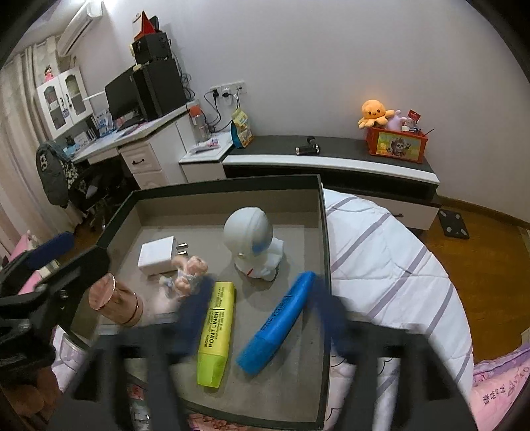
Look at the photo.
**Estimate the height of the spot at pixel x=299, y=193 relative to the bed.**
about 3.1 cm

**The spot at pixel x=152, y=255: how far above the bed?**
about 2.3 cm

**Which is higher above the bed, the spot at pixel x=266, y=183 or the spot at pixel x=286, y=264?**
the spot at pixel x=266, y=183

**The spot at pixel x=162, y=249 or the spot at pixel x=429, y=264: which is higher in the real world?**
the spot at pixel x=162, y=249

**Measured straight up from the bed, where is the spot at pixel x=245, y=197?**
about 2.7 cm

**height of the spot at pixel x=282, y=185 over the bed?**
about 4.1 cm

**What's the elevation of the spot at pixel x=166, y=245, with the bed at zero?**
about 2.3 cm

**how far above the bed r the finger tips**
about 6.3 cm

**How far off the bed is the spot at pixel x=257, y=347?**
about 2.6 cm

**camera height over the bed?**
about 18.1 cm

